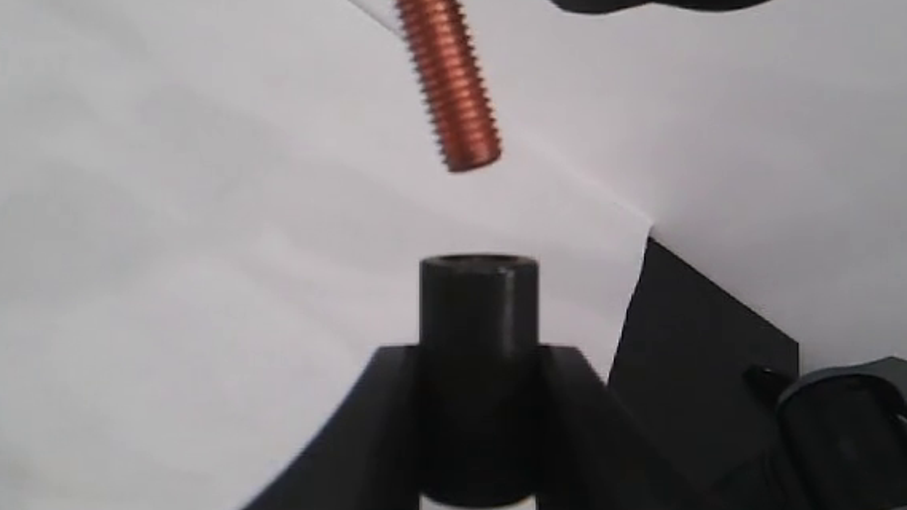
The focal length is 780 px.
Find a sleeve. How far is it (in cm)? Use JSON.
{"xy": [477, 300], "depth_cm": 10.7}
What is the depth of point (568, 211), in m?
0.706
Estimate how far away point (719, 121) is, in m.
0.683
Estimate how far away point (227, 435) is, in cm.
39.9
